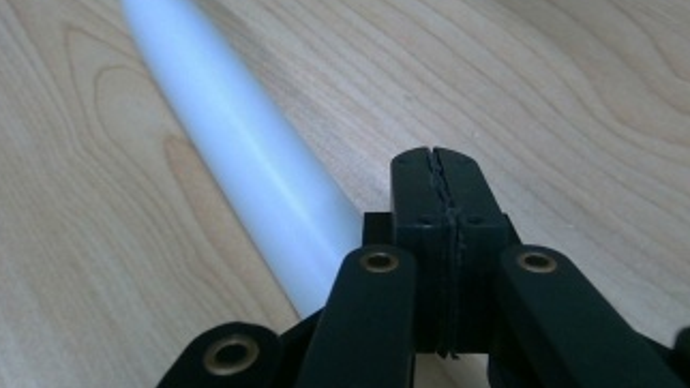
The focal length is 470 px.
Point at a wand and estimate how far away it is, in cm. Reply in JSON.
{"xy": [228, 129], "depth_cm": 13.3}
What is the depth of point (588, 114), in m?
0.136
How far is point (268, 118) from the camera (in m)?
0.136
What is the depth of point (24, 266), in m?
0.131
